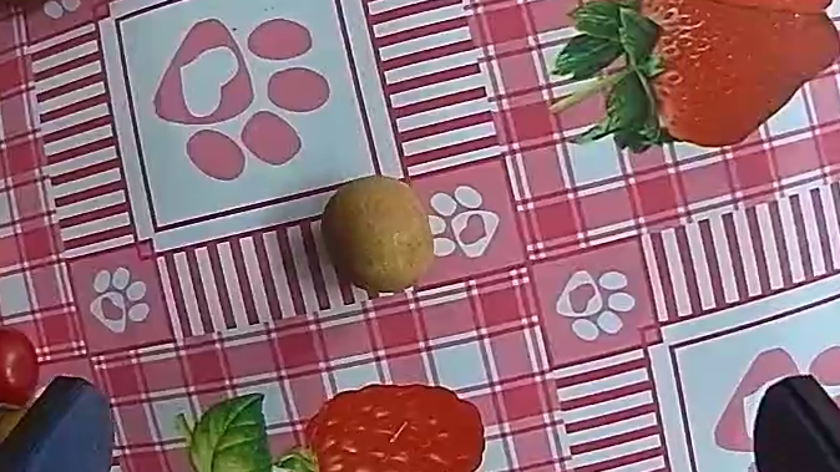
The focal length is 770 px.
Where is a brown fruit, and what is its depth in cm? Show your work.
Location: (375, 236)
Edges: (365, 177), (388, 292)
Apparent size = √((388 − 365)² + (292 − 177)²) = 117 px
Physical size ≈ 2.8 cm
Depth = focal length × physical size / apparent size = 770 × 2.8 / 117 = 18.4 cm
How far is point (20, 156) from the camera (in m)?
0.207
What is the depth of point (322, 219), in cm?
19.9
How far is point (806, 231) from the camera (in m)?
0.187
